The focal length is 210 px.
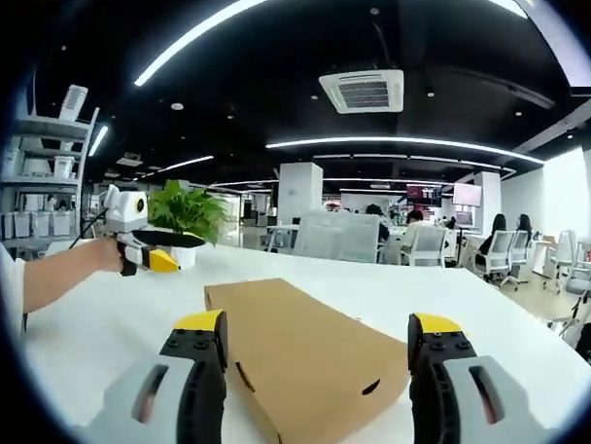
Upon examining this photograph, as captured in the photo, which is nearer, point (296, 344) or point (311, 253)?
point (296, 344)

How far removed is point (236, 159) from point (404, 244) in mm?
4422

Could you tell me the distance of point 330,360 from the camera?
15.3 centimetres

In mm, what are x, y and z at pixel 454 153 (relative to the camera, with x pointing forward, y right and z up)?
(3510, 3670, 1625)

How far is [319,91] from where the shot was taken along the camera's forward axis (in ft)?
7.773

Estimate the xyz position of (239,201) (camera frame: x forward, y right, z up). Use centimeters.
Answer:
(496.3, -139.5, 51.8)

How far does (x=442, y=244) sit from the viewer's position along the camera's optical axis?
1946mm

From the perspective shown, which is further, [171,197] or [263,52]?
[263,52]

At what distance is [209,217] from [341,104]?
2419mm

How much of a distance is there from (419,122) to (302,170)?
9.739ft

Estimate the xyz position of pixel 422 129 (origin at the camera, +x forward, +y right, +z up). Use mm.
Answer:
(2872, 2237, 1681)

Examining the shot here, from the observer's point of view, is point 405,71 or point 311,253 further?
point 405,71

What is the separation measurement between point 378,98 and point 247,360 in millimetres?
2753

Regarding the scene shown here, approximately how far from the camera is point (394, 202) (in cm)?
464.0

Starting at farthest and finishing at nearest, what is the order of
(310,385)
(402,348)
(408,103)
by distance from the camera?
(408,103), (402,348), (310,385)

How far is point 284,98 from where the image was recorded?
102.62 inches

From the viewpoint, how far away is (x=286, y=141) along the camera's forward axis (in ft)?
13.380

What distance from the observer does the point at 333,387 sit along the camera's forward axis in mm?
118

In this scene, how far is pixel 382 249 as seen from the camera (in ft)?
8.653

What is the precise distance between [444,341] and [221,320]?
11.5 centimetres

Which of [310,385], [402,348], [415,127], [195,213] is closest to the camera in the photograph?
[310,385]

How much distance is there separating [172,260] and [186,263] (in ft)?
1.773

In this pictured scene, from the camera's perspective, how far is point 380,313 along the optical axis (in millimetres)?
419
